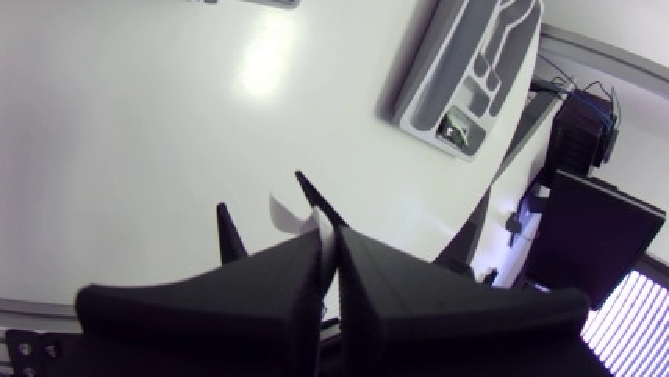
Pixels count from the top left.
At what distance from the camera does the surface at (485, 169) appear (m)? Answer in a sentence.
Along the camera's viewing axis, the surface at (485, 169) is 0.795 metres out.
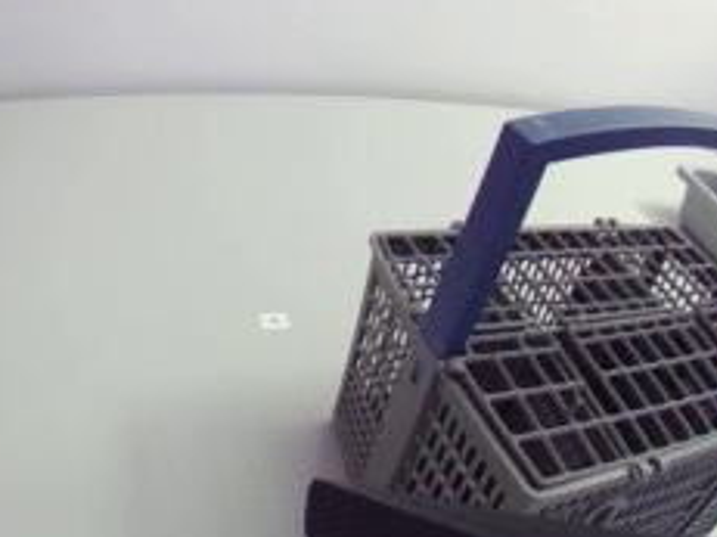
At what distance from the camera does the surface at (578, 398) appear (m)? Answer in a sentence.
Along the camera's viewing axis, the surface at (578, 398) is 0.258 metres out.
